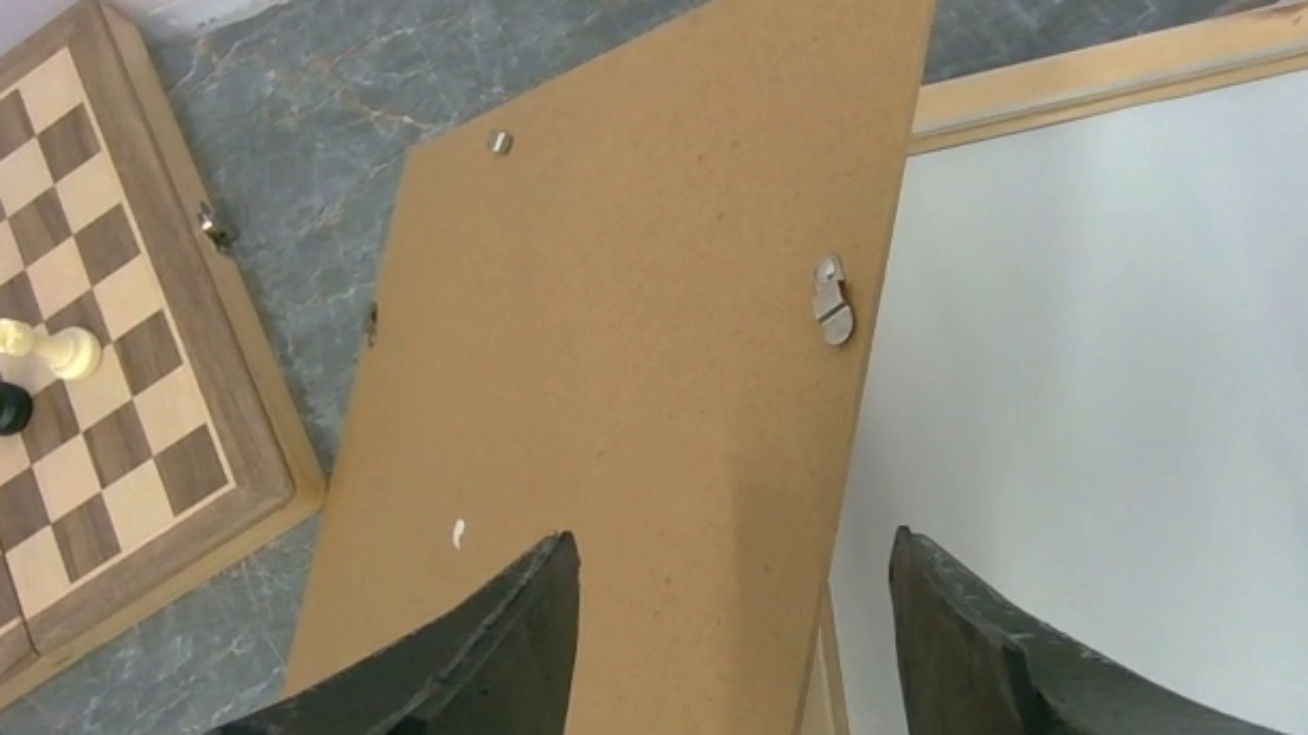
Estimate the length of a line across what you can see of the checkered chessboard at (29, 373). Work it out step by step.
True size ≈ 28.0 cm
Edge pixels: (29, 71), (29, 644)
Size in pixels = 644 − 71 = 573 px
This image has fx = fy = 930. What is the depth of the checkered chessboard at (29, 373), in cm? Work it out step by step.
Depth = focal length × true size / size in pixels = 930 × 28.0 / 573 = 45.4 cm
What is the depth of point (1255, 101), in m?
0.341
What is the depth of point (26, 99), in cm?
45.3
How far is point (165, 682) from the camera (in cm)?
41.6
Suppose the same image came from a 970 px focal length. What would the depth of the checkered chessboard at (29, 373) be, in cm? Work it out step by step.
Depth = focal length × true size / size in pixels = 970 × 28.0 / 573 = 47.4 cm
